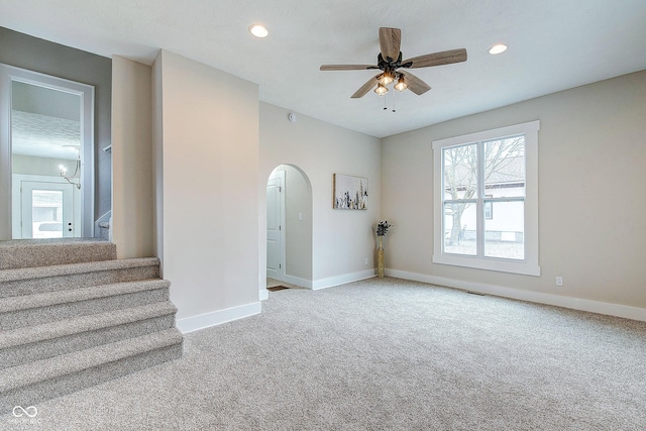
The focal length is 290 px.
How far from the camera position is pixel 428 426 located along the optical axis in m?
1.66

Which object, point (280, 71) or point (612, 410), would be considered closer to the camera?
point (612, 410)

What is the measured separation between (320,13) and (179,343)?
3.01 m

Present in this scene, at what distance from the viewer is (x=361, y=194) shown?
18.5 feet

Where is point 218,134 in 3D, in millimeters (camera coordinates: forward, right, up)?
(3271, -1198, 926)

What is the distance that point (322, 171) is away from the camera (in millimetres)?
5008

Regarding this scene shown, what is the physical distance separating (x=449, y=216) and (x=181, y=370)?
4.57 m

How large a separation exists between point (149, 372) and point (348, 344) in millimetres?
1674

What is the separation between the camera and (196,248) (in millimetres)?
3102

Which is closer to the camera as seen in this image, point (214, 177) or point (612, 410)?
point (612, 410)

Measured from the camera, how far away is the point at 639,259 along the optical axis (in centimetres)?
335

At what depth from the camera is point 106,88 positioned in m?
3.80

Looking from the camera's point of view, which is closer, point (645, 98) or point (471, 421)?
point (471, 421)

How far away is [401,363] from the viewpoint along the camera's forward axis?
2.37 metres

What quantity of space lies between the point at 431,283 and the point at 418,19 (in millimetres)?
4211

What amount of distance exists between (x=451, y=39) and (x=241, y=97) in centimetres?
236

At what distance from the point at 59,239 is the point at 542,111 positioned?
640 centimetres

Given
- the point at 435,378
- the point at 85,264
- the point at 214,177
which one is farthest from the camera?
the point at 214,177

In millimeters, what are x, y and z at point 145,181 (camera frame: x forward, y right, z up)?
(3186, -1978, 383)

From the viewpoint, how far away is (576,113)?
3775 mm

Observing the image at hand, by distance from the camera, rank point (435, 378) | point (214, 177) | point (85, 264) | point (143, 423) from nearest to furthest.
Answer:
point (143, 423), point (435, 378), point (85, 264), point (214, 177)

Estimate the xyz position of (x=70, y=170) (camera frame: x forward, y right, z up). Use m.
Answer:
(6.41, -5.68, 1.02)

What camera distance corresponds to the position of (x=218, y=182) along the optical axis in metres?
3.28
